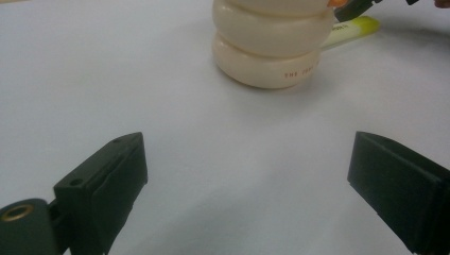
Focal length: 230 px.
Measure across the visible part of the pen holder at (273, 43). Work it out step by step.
True span ≈ 9.3 cm
Opposite edges: (212, 44), (322, 44)
Span in pixels = 322 - 212 = 110 px
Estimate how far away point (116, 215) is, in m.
0.07
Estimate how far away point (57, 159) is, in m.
0.15
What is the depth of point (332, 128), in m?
0.18
